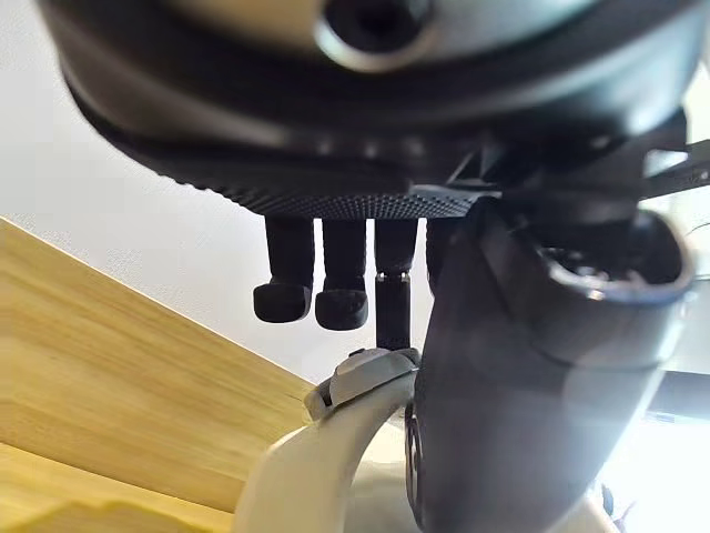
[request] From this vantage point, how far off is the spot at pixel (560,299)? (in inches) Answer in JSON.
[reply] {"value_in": 1.8}
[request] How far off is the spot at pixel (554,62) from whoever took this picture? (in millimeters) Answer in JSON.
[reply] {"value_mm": 41}
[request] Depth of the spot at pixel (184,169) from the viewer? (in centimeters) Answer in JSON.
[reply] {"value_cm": 5.8}
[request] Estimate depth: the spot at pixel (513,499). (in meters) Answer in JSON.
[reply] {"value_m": 0.060}
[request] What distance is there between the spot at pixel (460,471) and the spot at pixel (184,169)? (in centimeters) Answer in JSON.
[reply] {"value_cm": 7.4}
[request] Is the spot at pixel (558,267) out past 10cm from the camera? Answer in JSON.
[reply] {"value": false}
